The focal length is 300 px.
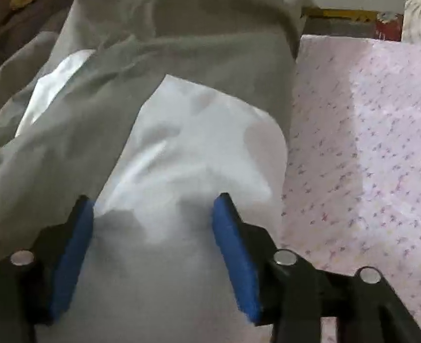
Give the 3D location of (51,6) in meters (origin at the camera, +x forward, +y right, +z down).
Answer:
(1.807, -1.181, -1.240)

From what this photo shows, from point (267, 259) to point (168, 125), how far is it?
0.084 meters

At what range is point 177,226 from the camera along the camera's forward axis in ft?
0.362

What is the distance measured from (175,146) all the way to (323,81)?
0.776ft

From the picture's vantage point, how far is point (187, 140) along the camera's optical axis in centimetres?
13.7

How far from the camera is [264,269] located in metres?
0.081

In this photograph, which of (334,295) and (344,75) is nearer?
(334,295)

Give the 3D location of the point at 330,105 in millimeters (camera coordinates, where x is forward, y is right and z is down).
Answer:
(275, 119, -59)

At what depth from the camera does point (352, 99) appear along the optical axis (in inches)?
10.88

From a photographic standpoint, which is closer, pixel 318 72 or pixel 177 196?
pixel 177 196

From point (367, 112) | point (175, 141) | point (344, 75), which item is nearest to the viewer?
point (175, 141)

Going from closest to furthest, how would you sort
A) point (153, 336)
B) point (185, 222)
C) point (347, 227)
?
point (153, 336)
point (185, 222)
point (347, 227)

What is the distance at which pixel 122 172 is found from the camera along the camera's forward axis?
130 millimetres

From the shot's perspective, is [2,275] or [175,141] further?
[175,141]

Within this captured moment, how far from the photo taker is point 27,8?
192.3 centimetres

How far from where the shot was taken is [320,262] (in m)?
0.175

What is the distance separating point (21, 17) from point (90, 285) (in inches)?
98.07

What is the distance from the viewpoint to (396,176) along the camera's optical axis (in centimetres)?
20.6

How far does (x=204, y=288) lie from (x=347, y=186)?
0.154 m

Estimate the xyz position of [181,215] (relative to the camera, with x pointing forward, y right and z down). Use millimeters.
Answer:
(113, -11, 17)

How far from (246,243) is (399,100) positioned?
26.9cm

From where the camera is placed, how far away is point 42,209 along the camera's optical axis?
122 mm

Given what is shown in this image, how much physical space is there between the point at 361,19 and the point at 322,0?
374 millimetres
